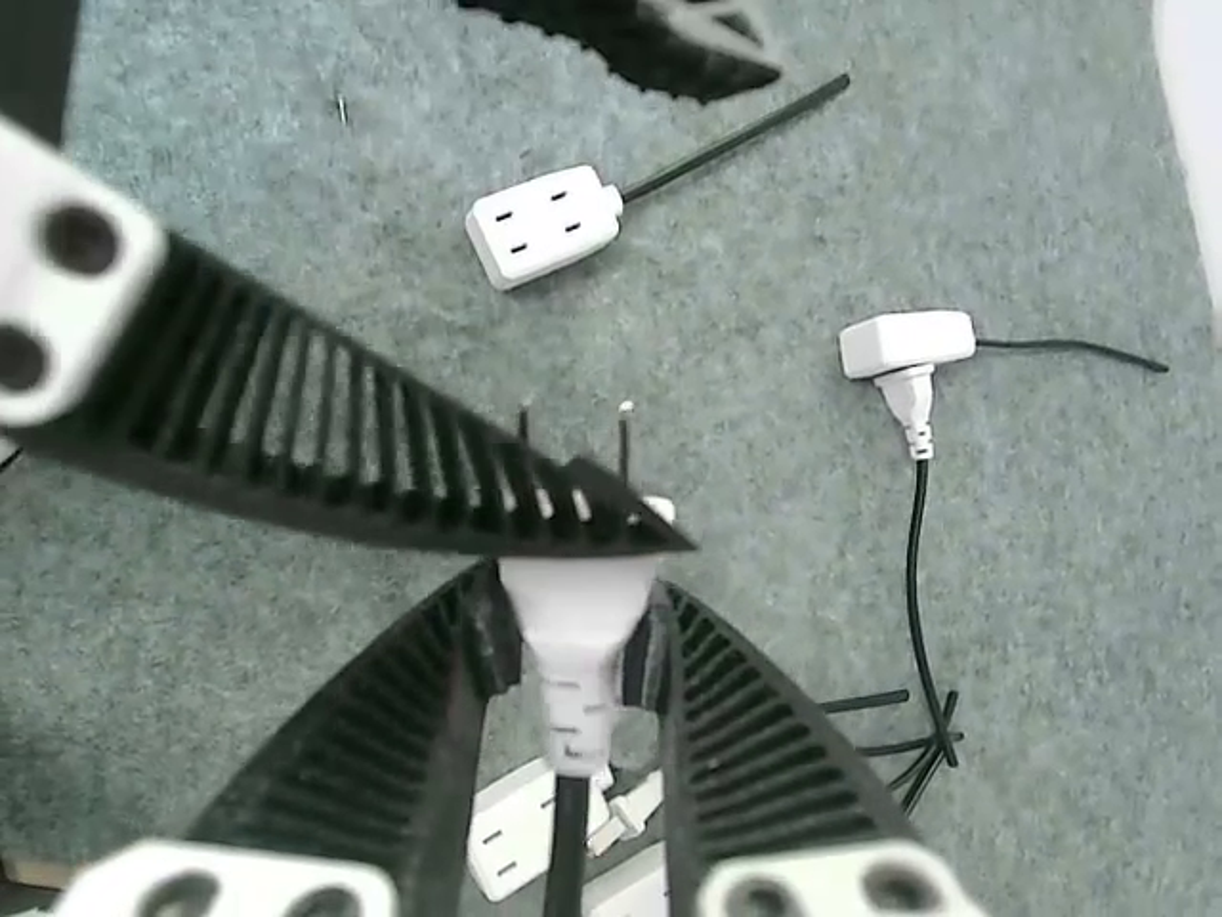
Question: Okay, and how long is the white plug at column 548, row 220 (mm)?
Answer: It measures roughly 58 millimetres.

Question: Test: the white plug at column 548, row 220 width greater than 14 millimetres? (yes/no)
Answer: Yes.

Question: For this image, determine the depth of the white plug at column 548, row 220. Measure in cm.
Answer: That's 30 centimetres.

